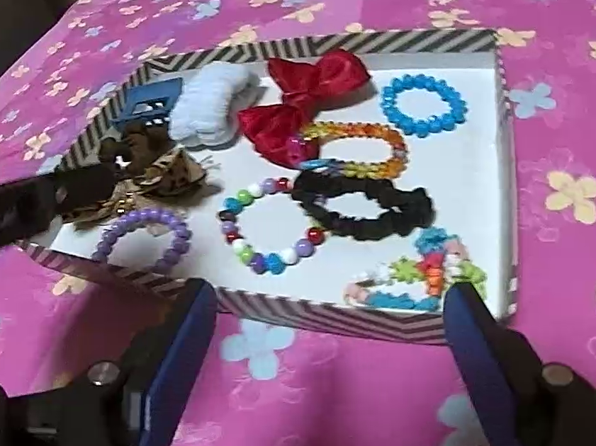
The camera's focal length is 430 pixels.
Query: If the photo is revealed on screen with a downward wipe, which of the red bow or the black scrunchie shows up first?
Result: the red bow
Query: Between saying the black scrunchie is on the photo's right and saying it is on the photo's left, which is accurate, the first or the second?
Result: the first
Query: In a top-to-bottom list of what's in the photo, would the black scrunchie be placed after the red bow?
Result: yes
